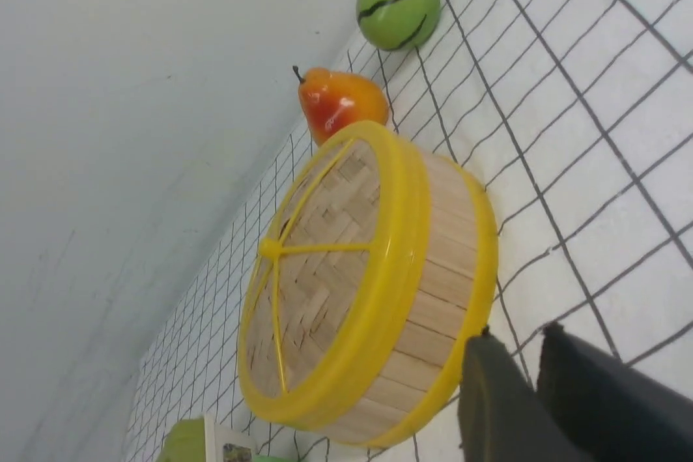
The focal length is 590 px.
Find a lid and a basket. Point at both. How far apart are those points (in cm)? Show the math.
Lid: pixel (318, 330), depth ≈ 37.1 cm
Basket: pixel (372, 280), depth ≈ 33.7 cm
Difference across the image ≈ 4.5 cm
Depth difference = 37.1 − 33.7 = 3.4 cm
Distance = √(difference across the image² + depth difference²) = √(4.5² + 3.4²) = 5.6 cm
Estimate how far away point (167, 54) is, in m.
0.756
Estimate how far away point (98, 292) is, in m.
0.946
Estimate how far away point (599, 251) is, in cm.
29.3
